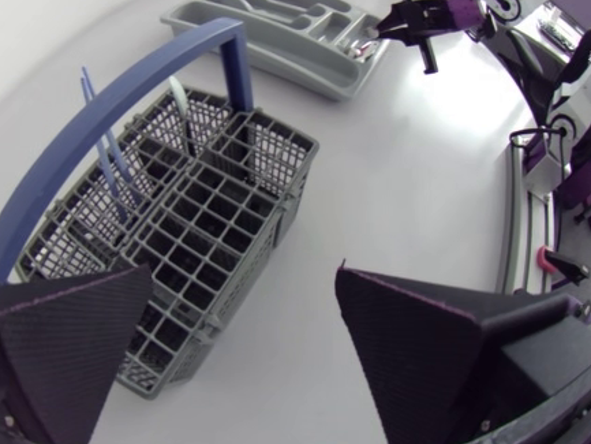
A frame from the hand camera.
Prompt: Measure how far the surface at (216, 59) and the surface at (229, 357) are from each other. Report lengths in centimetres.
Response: 43.9 cm.

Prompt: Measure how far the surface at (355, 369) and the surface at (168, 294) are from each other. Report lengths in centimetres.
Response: 20.1 cm.

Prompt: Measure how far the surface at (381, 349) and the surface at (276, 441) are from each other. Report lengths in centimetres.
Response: 23.8 cm.

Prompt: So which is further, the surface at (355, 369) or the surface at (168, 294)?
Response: The surface at (355, 369).

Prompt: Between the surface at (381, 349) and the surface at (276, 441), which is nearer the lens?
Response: The surface at (381, 349).

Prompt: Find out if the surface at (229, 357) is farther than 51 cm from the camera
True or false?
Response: False.

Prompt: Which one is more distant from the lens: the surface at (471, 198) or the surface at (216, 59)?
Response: The surface at (216, 59).

